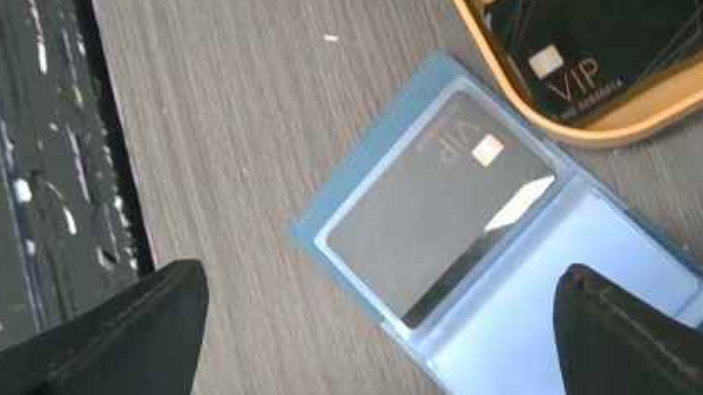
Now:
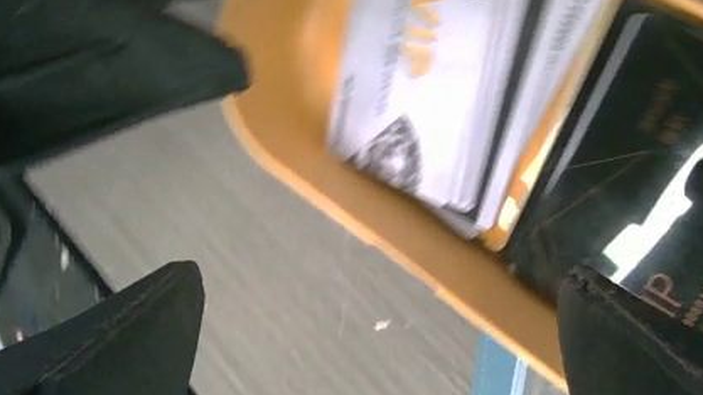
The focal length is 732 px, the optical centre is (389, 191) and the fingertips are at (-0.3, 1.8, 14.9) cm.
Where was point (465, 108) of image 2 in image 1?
out of view
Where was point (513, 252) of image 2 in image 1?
[495, 7]
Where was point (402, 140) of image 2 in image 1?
out of view
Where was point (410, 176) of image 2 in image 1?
out of view
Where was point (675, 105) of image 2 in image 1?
out of view
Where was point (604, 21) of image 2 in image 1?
out of view
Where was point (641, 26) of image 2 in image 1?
out of view
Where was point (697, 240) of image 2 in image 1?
[628, 47]
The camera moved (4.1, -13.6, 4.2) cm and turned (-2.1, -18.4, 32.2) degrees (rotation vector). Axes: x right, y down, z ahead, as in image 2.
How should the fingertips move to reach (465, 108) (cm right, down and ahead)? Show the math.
Match in image 1: out of view, so can't triangulate
Depth by eye ≈ 21.6 cm
Right of the camera = (x − centre x) × depth / focal length = (465 − 389) × 21.6 / 732 = 2.2 cm
Down from the camera = (y − centre y) × depth / focal length = (108 − 191) × 21.6 / 732 = -2.4 cm
Offset = (right, down, depth) − fingertips = (2.2, -2.4, 21.6) − (-0.3, 1.8, 14.9) = (2.5, -4.2, 6.7) cm
Between the fingers? no
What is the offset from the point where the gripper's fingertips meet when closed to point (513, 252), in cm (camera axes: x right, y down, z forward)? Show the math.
Match in image 1: (495, 7)
Lens distortion: small
With the camera's turn undone = (495, 7) rotated by (2.1, 18.4, -32.2) degrees = (606, -135)
Shift in y = -135 − 252 = -387 px
Pixels from centre = -135 − 191 = -326 px
Depth = (focal length × move down − pixels from centre × move ahead) / shift = (732 × (-13.6) − (-326) × 4.2) / (-387) = (-9955.2 − (-1369.2)) / (-387) = -8586 / (-387) = 22.2 cm
Right of the camera = (x − centre x) × depth / focal length = (513 − 389) × 22.2 / 732 = 3.8 cm
Down from the camera = (y − centre y) × depth / focal length = (252 − 191) × 22.2 / 732 = 1.9 cm
Offset = (right, down, depth) − fingertips = (3.8, 1.9, 22.2) − (-0.3, 1.8, 14.9) = (4.1, 0.1, 7.3) cm
Between the fingers? no
